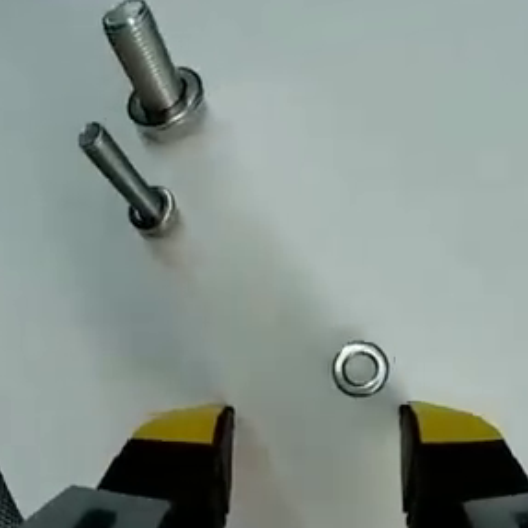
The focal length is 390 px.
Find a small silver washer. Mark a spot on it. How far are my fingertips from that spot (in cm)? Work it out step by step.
Where the fingertips would meet: pixel (331, 395), depth ≈ 12.8 cm
Small silver washer: pixel (355, 350), depth ≈ 13.5 cm
Forward = object depth - fingertip depth = 13.5 - 12.8 = 0.7 cm
Right of the fingertips ≈ 0.9 cm
Down from the fingertips ≈ -1.5 cm
Distance = sqrt(forward^2 + right^2 + down^2) = sqrt(0.7^2 + 0.9^2 + (-1.5)^2) = 1.9 cm
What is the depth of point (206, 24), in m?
0.211
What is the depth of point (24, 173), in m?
0.178
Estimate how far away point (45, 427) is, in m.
0.126
